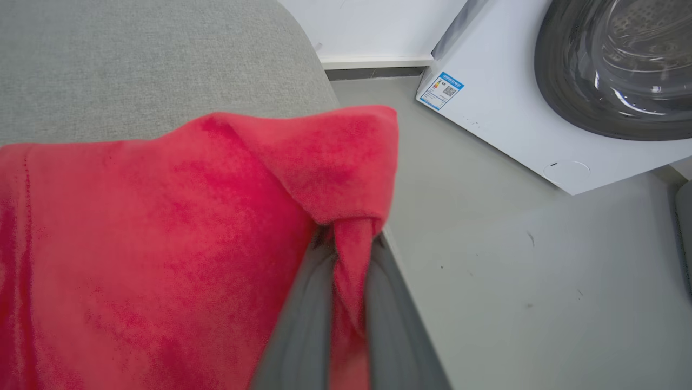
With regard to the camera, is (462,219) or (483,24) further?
(462,219)

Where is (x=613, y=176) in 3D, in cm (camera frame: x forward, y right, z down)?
(76.1, 81.1, -4.5)

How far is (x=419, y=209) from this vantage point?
0.678 m

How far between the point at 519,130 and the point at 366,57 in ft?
1.548

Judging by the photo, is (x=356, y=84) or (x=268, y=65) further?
(x=356, y=84)

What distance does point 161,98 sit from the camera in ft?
0.603

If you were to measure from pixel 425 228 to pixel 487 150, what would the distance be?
37.4 cm

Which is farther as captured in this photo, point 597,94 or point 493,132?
point 493,132

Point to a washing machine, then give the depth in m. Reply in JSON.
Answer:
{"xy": [513, 108], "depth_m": 0.673}

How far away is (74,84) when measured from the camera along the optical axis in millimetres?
167

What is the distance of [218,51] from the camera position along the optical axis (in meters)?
0.220

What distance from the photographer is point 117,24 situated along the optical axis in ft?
0.647

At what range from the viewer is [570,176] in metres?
0.813

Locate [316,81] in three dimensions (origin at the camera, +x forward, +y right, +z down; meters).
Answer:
(0.260, -0.028, -0.108)

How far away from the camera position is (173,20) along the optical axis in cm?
21.8

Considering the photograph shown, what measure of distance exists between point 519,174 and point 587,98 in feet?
1.066

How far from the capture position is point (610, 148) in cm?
68.7

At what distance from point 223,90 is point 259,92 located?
0.028 metres
